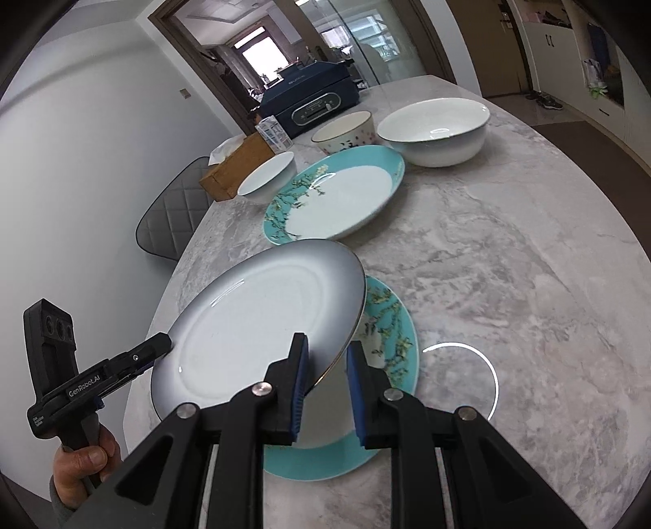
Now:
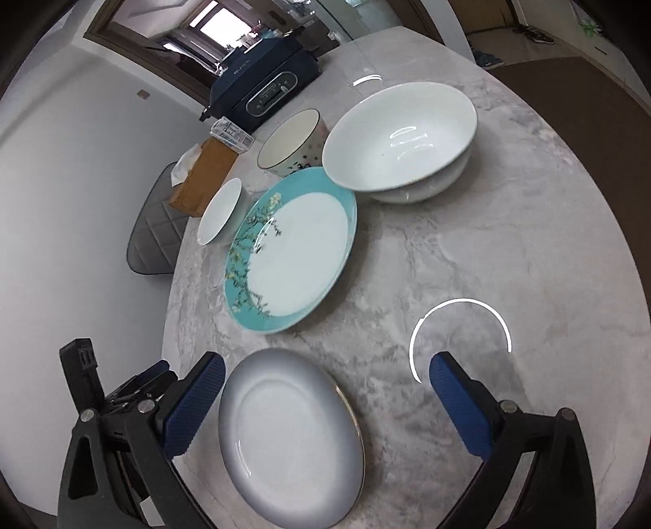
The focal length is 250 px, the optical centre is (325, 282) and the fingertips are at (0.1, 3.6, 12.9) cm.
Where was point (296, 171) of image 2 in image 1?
[345, 149]
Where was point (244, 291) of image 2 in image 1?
[282, 231]
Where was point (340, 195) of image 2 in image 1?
[384, 164]
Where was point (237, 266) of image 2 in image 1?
[277, 214]
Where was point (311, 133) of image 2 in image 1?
[364, 122]
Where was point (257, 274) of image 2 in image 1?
[295, 222]
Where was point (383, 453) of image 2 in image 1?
[438, 349]
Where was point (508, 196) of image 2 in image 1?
[512, 168]
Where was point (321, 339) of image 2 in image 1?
[364, 258]
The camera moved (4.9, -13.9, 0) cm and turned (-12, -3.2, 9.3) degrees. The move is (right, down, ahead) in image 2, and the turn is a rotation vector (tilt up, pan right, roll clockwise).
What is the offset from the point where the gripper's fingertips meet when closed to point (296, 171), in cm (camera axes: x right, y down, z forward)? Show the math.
In image 1: (345, 149)
Lens distortion: too large to triangulate
Depth: about 30.2 cm
Right of the camera: about -3.9 cm
Down from the camera: about -14.4 cm
From the fingertips = (right, down, depth) - fingertips = (-3.9, -14.4, 30.2) - (0.1, 3.6, 12.9) = (-4.0, -18.0, 17.3) cm
Between the fingers? no
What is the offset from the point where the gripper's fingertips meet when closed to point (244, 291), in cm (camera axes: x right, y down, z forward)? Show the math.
In image 1: (282, 231)
Lens distortion: small
With the camera's turn undone = (282, 231) rotated by (12, 3.2, -9.3) degrees = (281, 181)
Shift in y = 181 - 291 = -110 px
Pixels from centre = 181 - 282 = -101 px
Depth = (focal length * move down - pixels from centre * move ahead) / shift = (250 * (-13.9) - (-101) * 0) / (-110) = (-3475 - 0) / (-110) = -3475 / (-110) = 31.6 cm
Right of the camera: about -10.7 cm
Down from the camera: about 1.2 cm
From the fingertips = (right, down, depth) - fingertips = (-10.7, 1.2, 31.6) - (0.1, 3.6, 12.9) = (-10.8, -2.4, 18.7) cm
Between the fingers? no
